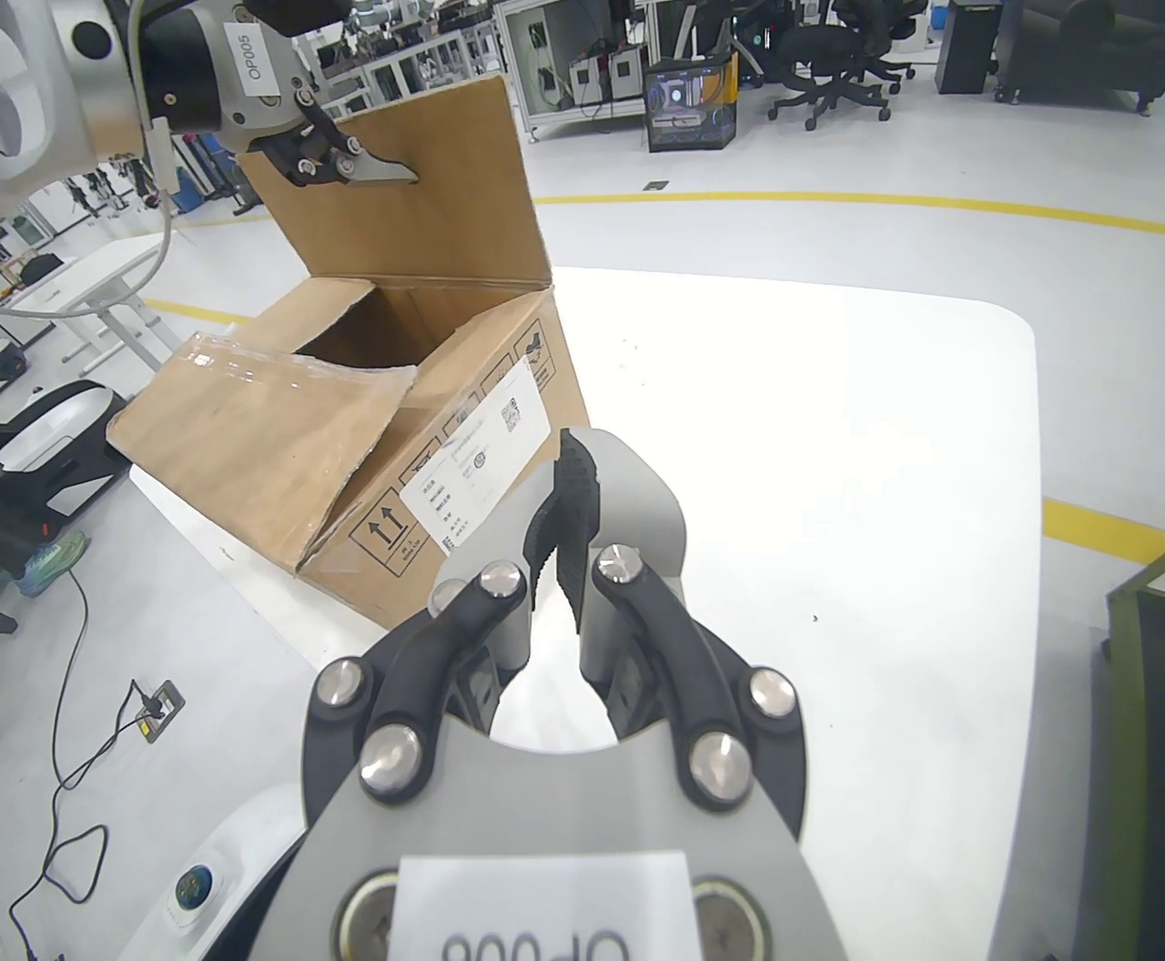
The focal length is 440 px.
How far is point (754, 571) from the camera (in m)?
0.309
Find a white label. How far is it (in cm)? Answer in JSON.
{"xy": [481, 457], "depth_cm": 28.8}
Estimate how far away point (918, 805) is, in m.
0.210
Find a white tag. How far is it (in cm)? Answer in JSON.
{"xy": [252, 65], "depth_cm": 21.1}
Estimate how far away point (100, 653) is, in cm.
119.3
